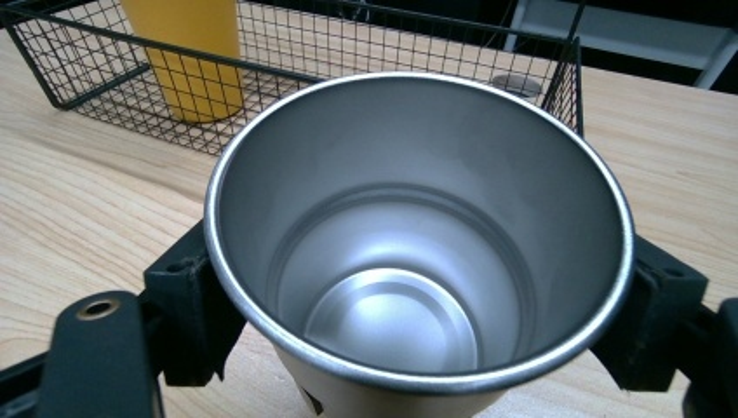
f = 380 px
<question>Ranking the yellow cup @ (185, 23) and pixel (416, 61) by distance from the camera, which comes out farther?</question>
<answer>Measured from the camera, the farther of the yellow cup @ (185, 23) and pixel (416, 61) is pixel (416, 61).</answer>
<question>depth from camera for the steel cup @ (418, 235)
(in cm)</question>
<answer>The range from the camera to the steel cup @ (418, 235) is 12.1 centimeters.</answer>
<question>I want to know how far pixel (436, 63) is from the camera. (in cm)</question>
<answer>Relative to the camera, pixel (436, 63) sits at a depth of 40.6 centimeters.</answer>
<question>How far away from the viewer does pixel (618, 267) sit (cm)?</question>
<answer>Pixel (618, 267) lies at roughly 6.2 centimeters from the camera.</answer>
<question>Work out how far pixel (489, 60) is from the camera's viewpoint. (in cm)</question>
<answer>The range from the camera to pixel (489, 60) is 41.6 centimeters.</answer>
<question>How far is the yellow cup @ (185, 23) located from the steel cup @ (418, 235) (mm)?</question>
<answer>Straight-line distance, the yellow cup @ (185, 23) to the steel cup @ (418, 235): 221 millimeters.</answer>
